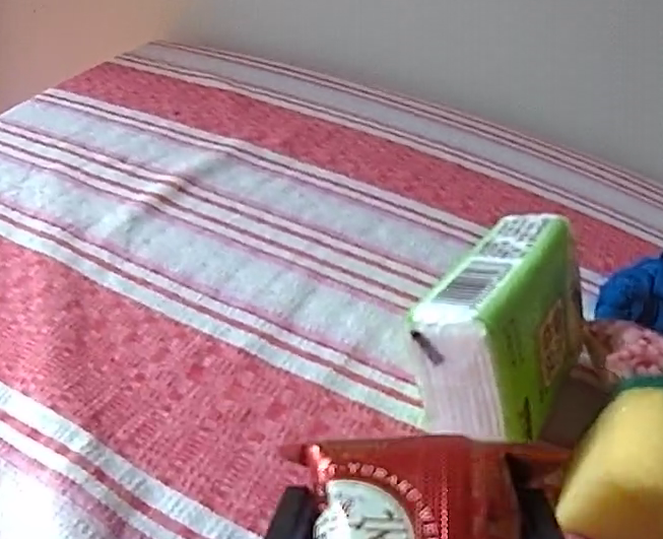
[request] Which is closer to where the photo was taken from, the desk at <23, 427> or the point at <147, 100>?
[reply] The desk at <23, 427>.
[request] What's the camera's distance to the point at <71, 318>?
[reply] 18.8 centimeters.
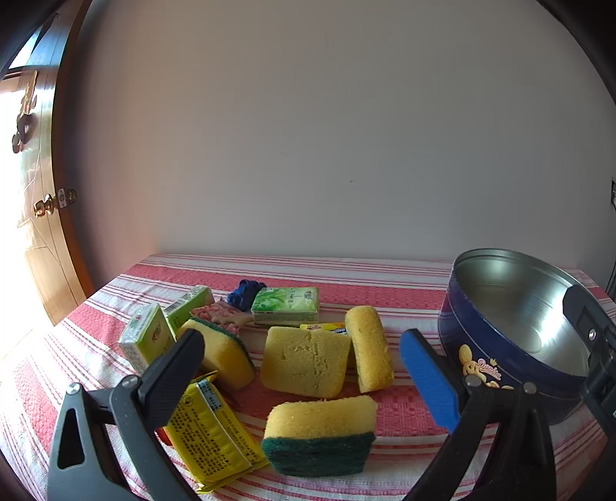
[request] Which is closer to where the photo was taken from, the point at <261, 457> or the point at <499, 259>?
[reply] The point at <261, 457>.
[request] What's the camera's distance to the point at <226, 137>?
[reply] 36.4 centimeters.
